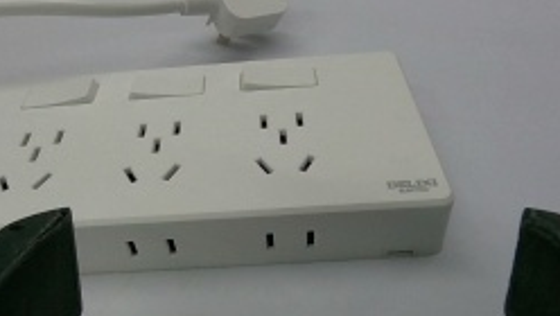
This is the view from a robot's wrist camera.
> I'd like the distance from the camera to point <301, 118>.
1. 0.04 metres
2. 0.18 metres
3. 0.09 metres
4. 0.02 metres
2.
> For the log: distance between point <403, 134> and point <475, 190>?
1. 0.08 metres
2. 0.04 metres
2.
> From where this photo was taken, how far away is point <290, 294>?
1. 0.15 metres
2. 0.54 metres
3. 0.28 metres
1.
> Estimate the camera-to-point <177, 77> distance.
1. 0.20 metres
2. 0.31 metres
1.
